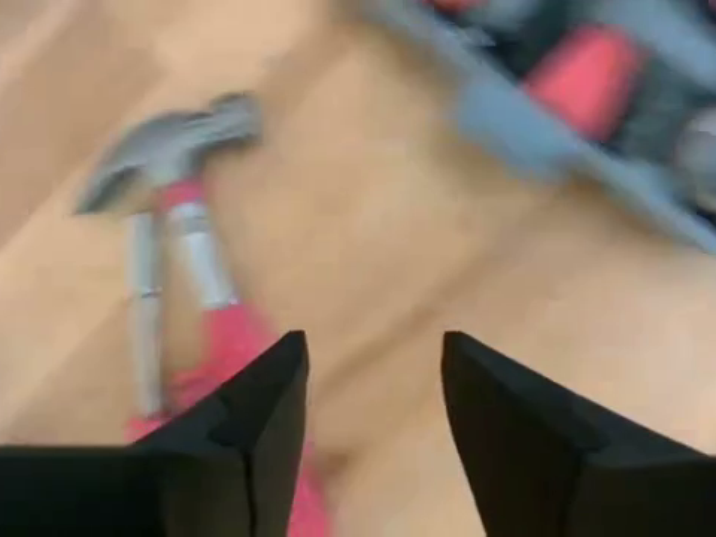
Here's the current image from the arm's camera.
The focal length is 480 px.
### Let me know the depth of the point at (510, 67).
7.2 in

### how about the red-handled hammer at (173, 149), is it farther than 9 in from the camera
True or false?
False

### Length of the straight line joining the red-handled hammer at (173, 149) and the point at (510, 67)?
5.1 in

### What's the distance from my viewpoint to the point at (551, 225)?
8.0 in

